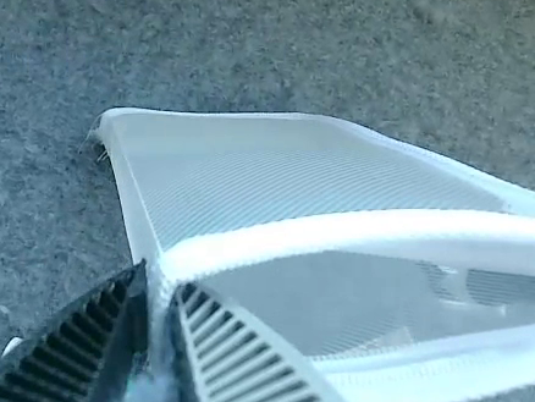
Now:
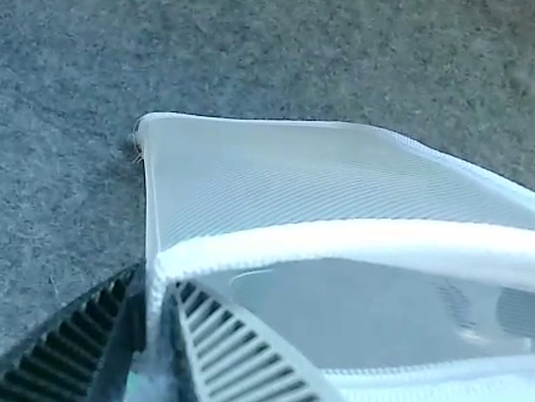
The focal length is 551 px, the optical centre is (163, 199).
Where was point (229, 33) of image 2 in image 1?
[126, 9]
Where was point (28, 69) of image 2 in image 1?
out of view
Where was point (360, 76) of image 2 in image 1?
[265, 31]
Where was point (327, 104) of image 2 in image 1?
[237, 64]
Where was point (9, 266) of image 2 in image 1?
out of view
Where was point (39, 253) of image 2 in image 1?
out of view
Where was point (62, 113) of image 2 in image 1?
out of view
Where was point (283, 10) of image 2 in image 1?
out of view
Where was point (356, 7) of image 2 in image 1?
out of view
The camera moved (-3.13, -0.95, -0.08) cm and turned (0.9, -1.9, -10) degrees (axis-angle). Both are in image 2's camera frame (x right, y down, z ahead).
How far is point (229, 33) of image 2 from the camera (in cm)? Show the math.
Same point in image 1: (126, 9)
Lens distortion: small
Corrected for the turn = (126, 9) rotated by (-0.9, 1.9, 10) degrees = (177, 17)
Shift in x = 177 - 229 = -52 px
Pixels from centre = 177 - 163 = 14 px
Depth = (focal length * move right - pixels from centre * move ahead) / shift = (551 * (-3.13) - 14 * (-0.08)) / (-52) = (-1724.63 - (-1.12)) / (-52) = -1723.51 / (-52) = 33.1 cm
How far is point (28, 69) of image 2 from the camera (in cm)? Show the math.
Same point in image 1: out of view, so can't triangulate
Estimated depth ≈ 31.7 cm
